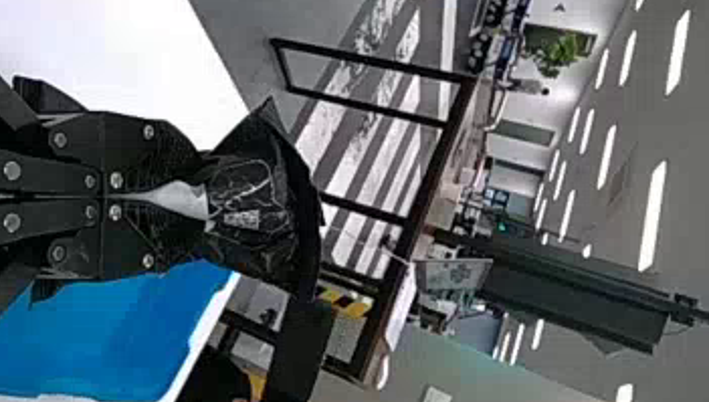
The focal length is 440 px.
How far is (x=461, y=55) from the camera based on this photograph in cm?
708.6

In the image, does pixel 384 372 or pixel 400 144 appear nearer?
pixel 384 372

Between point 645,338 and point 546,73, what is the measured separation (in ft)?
26.682

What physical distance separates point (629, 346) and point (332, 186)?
2.115 metres

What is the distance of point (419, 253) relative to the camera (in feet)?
5.029

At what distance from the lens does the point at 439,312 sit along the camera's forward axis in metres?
8.812

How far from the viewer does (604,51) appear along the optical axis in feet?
27.019

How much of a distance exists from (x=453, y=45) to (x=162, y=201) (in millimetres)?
6461

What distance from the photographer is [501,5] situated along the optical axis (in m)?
7.910

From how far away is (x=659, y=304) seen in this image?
1.646 m

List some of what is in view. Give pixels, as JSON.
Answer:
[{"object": "black packet", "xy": [265, 207]}]

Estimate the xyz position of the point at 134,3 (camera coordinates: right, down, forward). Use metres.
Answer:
(-0.224, -0.202, 0.433)

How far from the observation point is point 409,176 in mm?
5686

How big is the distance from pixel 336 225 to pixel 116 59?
3287 mm

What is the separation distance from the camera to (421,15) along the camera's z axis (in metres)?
4.138

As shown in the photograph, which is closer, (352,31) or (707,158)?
(352,31)

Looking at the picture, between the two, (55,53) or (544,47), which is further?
(544,47)

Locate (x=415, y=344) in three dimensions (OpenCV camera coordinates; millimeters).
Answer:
(337, 805, 2470)
